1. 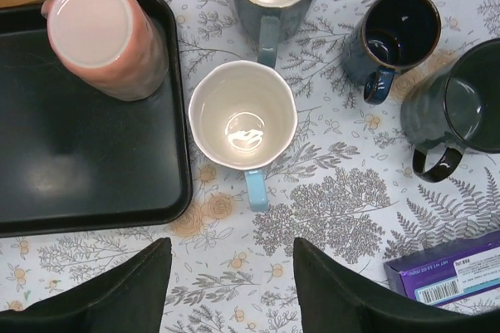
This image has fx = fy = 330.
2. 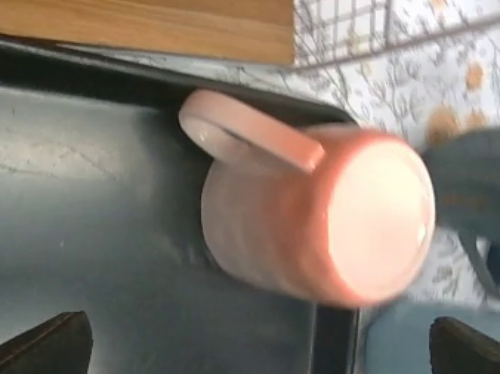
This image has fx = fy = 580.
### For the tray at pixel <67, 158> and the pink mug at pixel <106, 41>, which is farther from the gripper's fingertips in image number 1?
The tray

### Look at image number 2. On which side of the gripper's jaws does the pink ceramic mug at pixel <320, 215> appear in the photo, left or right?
Right

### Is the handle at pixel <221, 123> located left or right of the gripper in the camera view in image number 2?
Left

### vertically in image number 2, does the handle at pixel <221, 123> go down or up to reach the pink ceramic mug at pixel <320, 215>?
Down

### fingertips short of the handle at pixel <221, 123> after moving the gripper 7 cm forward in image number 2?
Yes

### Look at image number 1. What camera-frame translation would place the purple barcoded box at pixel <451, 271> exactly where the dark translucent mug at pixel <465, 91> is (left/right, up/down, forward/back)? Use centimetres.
Right: 2.6 cm, up: 18.5 cm and forward: 1.6 cm

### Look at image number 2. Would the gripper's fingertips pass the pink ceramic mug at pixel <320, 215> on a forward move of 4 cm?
No

